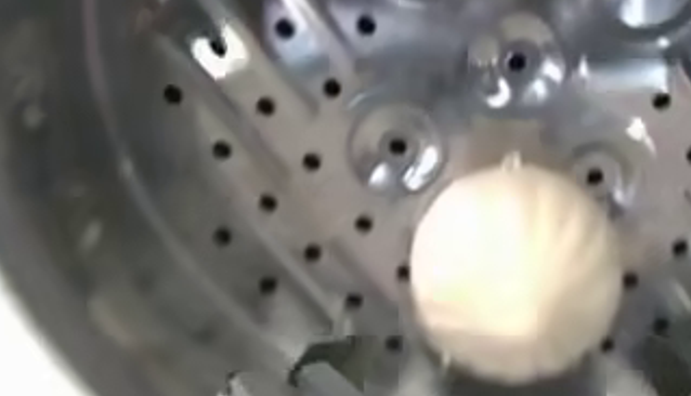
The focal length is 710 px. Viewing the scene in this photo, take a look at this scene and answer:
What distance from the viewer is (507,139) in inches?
9.80

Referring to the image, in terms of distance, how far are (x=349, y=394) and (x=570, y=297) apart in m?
0.09

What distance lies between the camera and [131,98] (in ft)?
0.84

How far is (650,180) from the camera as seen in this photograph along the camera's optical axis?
247 millimetres

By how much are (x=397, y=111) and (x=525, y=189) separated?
5.5cm

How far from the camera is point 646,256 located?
10.15 inches

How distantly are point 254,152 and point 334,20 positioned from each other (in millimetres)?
57

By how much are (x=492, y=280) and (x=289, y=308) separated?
3.77 inches

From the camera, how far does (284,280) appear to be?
283 mm

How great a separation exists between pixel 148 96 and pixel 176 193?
3.6cm

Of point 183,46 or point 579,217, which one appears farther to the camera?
point 183,46

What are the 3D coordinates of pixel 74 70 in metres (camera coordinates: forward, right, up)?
(0.243, -0.084, 0.041)

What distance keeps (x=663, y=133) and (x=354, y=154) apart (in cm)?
11.3

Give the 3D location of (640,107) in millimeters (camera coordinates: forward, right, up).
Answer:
(238, 104, 32)

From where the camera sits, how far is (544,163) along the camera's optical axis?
249mm

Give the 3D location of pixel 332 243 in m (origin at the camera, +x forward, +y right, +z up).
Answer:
(0.276, -0.004, -0.017)

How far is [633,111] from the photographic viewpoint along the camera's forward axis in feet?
0.78

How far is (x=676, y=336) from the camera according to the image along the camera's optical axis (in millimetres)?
267

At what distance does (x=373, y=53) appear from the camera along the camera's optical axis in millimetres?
246

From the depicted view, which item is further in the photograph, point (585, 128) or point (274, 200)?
point (274, 200)

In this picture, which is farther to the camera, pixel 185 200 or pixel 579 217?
pixel 185 200
